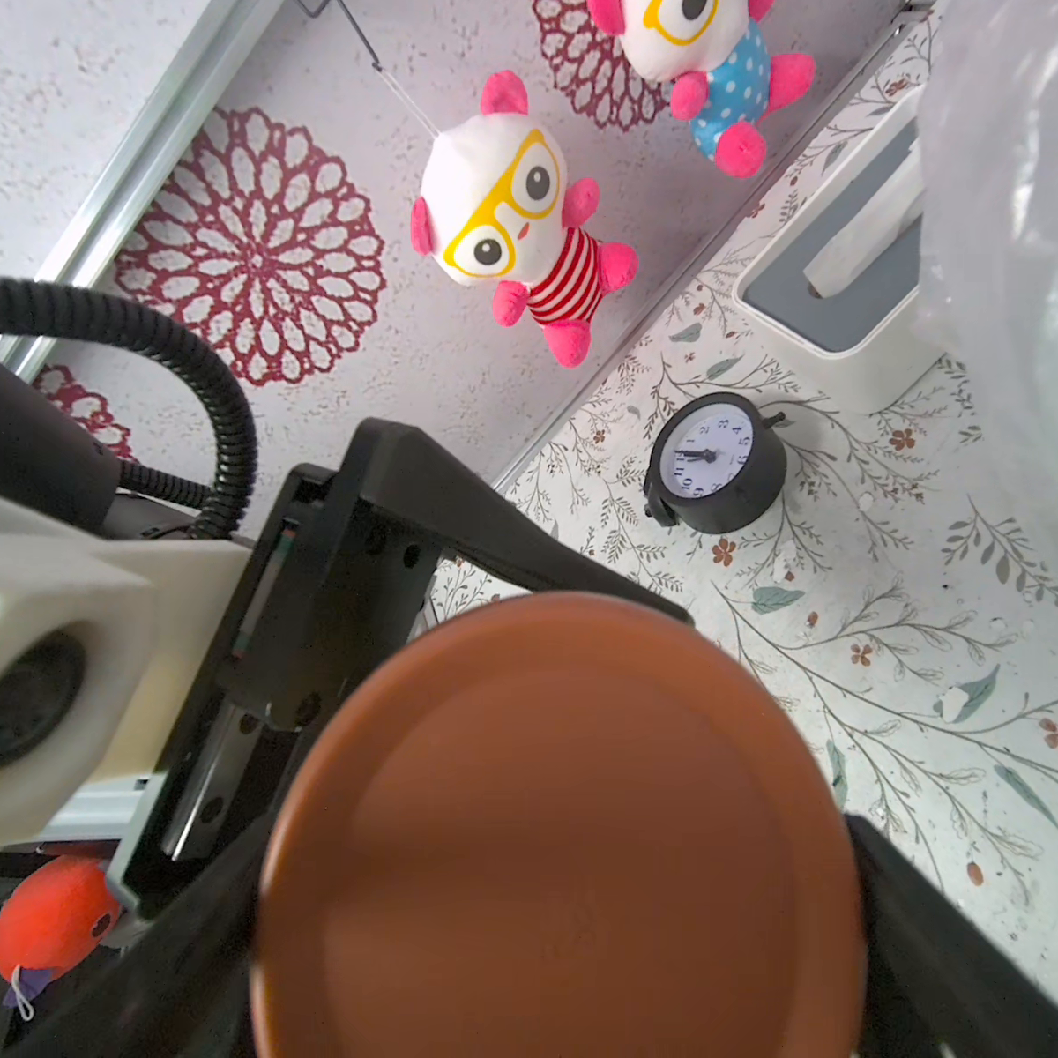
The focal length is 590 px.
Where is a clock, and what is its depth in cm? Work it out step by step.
Pixel: (718, 453)
Edges: (705, 531), (731, 394)
Apparent span = sqrt((731 - 705)^2 + (531 - 394)^2) = 139 px
True span ≈ 9.2 cm
Depth = focal length * true span / apparent span = 590 * 9.2 / 139 = 39.1 cm
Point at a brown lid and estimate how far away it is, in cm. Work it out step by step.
Pixel: (560, 868)
Edges: (276, 825), (843, 825)
Apparent span = 843 - 276 = 567 px
True span ≈ 7.6 cm
Depth = focal length * true span / apparent span = 590 * 7.6 / 567 = 7.9 cm
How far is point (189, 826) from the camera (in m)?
0.130
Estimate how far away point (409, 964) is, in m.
0.076
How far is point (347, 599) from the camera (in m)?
0.138
